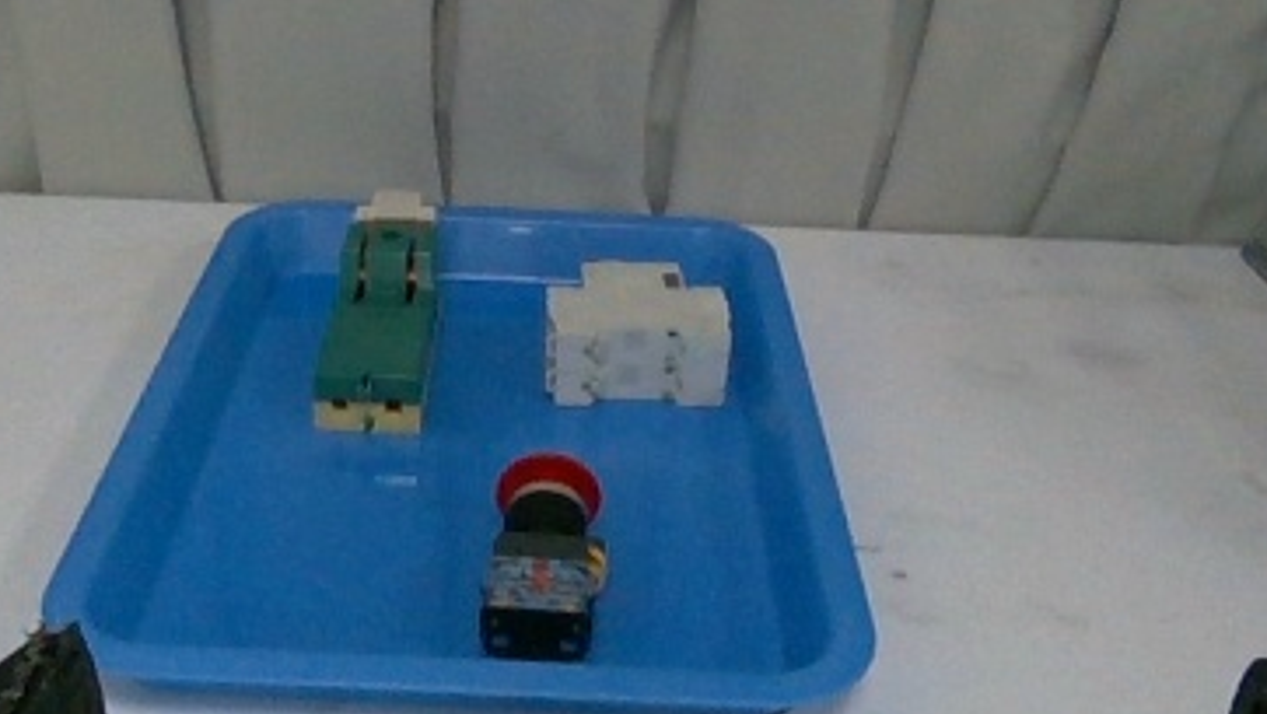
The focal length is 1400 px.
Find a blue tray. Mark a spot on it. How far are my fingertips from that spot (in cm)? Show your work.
Where the fingertips would meet: pixel (635, 647), depth: about 10.2 cm
Blue tray: pixel (239, 561), depth: about 50.9 cm
Ahead = object depth - fingertip depth = 50.9 - 10.2 = 40.7 cm
Right of the fingertips: about -10.8 cm
Down from the fingertips: about 5.5 cm
Total distance = sqrt(ahead^2 + right^2 + down^2) = sqrt(40.7^2 + (-10.8)^2 + 5.5^2) = 42.5 cm
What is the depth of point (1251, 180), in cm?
72.9
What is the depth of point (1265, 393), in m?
0.630
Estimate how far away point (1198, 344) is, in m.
0.668
